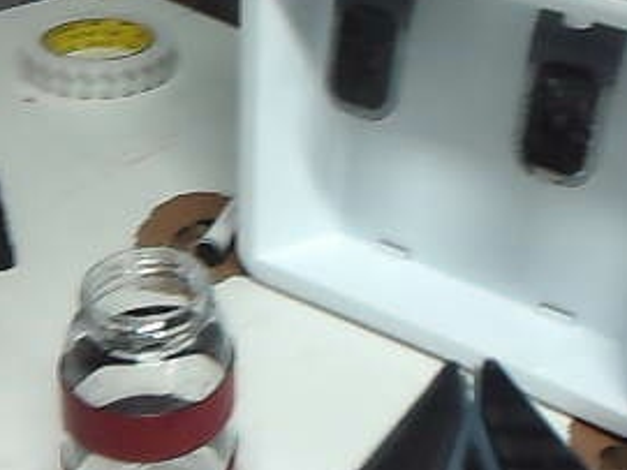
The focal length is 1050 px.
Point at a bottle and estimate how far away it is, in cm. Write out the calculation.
Position in the image: (146, 357)
Opposite edges: (62, 423), (229, 419)
Apparent size = sqrt((229 - 62)^2 + (423 - 419)^2) = 167 px
Actual size: about 5.8 cm
Depth = focal length * actual size / apparent size = 1050 * 5.8 / 167 = 36.5 cm
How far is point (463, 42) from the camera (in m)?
0.496
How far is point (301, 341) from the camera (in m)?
0.544
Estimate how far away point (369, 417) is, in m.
0.501
